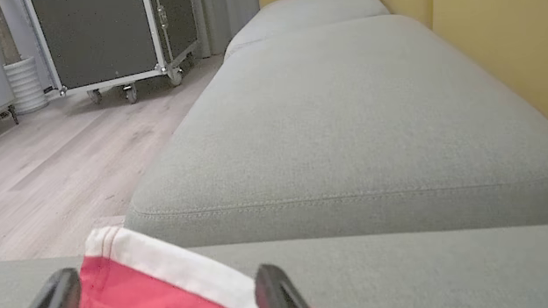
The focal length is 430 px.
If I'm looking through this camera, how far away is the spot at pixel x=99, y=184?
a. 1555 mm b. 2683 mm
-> a
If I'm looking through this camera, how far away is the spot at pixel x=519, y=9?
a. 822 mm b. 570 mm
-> a
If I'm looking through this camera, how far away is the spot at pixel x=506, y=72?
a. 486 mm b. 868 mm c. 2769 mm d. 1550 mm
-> b
